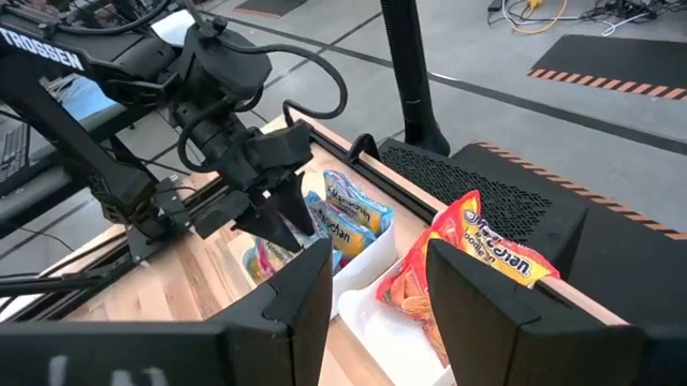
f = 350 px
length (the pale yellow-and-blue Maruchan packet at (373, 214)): 10.8 cm
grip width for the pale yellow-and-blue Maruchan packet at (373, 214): 3.8 cm
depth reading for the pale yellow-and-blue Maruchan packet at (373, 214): 47.5 cm
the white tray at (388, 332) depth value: 44.2 cm
